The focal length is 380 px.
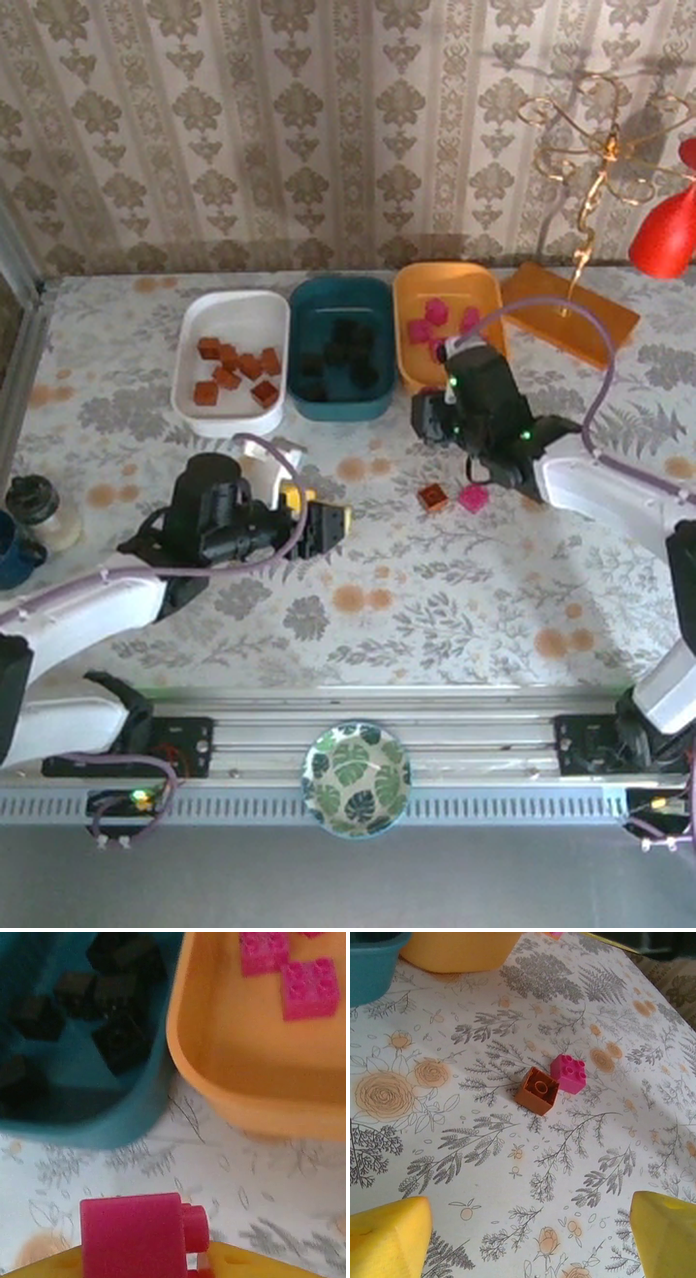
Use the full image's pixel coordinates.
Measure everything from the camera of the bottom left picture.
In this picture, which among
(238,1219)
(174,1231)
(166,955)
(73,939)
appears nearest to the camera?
(174,1231)

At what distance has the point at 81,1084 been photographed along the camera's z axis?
0.909 ft

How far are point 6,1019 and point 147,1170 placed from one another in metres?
0.169

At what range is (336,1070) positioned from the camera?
0.780ft

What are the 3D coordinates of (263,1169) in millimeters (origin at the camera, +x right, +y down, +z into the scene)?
(53, 38, 226)

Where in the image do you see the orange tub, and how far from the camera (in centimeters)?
(298,1109), 16.7 centimeters

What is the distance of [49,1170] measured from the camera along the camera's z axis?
256 millimetres

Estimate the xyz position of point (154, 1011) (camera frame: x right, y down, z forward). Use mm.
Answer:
(-14, -71, 288)

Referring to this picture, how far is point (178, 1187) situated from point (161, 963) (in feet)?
0.546

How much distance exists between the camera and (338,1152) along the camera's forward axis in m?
0.222

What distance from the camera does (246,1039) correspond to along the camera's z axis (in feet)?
0.850

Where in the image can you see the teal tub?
[47,1118]

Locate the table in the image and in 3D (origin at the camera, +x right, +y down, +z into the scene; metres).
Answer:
[298, 1206], at (0.070, 0.056, 0.214)

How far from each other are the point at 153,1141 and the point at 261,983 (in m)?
0.136

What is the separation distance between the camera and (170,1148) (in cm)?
24.4

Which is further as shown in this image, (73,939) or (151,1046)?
(73,939)

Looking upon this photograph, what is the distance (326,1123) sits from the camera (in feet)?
0.617

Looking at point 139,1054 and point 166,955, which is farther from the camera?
point 166,955

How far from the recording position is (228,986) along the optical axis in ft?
0.910

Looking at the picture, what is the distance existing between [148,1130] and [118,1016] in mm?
84
